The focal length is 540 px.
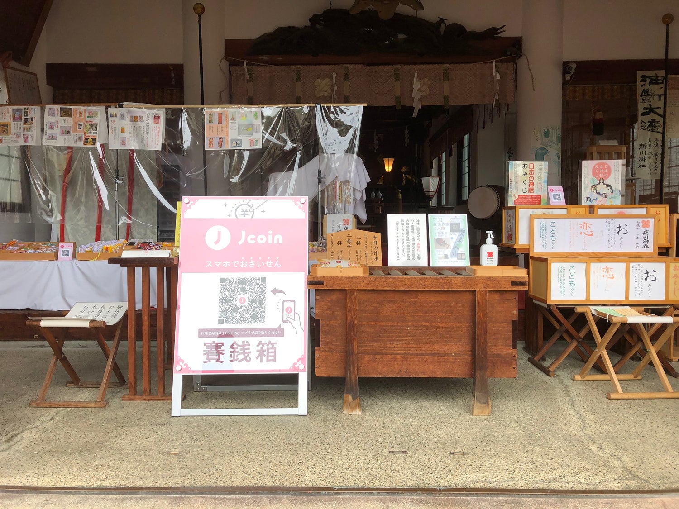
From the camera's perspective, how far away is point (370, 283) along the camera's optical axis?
3.18m

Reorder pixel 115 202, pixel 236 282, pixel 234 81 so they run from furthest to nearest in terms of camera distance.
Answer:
pixel 234 81 > pixel 115 202 > pixel 236 282

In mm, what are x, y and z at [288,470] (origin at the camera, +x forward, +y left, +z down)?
(2463, 234, 982)

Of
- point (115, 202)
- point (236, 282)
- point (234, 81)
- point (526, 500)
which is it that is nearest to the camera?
point (526, 500)

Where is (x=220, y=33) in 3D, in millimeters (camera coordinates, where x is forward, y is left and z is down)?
(6793, 1497, -2772)

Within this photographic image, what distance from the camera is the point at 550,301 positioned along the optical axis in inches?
160

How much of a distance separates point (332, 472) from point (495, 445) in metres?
0.88

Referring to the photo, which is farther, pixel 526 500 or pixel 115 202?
pixel 115 202

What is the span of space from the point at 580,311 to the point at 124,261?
10.1 feet

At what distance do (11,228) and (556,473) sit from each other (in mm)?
5684

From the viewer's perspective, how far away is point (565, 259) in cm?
409

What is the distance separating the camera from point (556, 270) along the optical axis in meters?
4.06

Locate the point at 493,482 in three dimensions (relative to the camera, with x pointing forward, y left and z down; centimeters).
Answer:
(234, -67, 99)

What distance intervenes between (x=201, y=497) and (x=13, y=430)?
1412mm

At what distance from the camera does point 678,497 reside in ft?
7.31

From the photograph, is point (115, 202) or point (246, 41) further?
point (246, 41)

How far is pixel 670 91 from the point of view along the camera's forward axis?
7.04 meters

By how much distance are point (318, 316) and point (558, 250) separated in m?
2.29

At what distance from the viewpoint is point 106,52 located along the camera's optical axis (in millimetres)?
7059

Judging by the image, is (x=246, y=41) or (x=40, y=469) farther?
(x=246, y=41)

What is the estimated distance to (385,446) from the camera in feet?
8.96

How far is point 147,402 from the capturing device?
339 cm

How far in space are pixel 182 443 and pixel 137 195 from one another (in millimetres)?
3629
